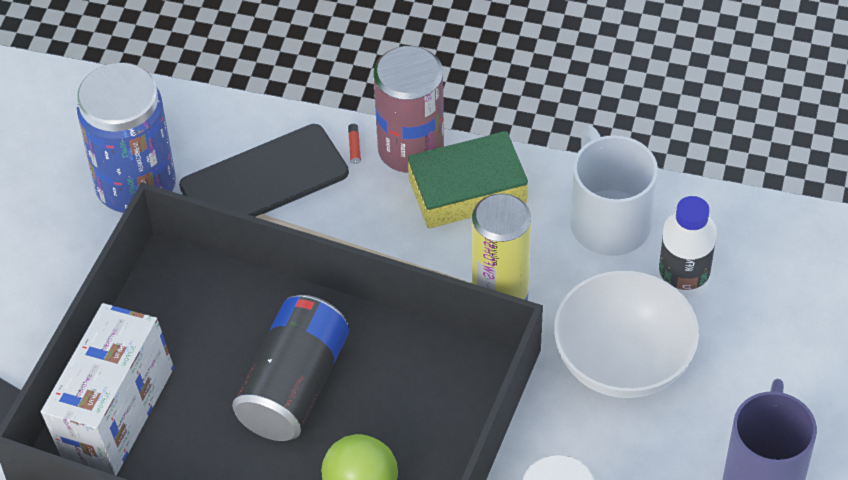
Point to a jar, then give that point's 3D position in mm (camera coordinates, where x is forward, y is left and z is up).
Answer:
[124,133], at (2017, 278, 99)

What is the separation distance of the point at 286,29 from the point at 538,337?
48.30 inches

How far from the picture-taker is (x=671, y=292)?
6.555 ft

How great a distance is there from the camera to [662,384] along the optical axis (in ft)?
6.352

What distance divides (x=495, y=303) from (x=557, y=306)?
95 millimetres

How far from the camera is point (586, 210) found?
203.9 centimetres

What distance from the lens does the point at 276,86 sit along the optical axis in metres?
3.046

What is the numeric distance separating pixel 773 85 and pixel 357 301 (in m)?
1.157

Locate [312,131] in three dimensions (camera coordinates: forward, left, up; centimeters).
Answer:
(216.4, 11.1, 10.8)

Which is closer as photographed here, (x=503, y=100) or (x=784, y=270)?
(x=784, y=270)

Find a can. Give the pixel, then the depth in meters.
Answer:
(408, 104), 2.051 meters

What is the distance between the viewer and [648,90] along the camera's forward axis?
3.030 meters

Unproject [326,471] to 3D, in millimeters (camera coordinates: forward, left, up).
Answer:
(1887, 85, -201)

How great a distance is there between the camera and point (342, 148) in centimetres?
216.2

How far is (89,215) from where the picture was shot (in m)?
2.118

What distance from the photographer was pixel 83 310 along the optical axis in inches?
78.14

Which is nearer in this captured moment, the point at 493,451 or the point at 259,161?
the point at 493,451

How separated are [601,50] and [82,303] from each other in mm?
1274
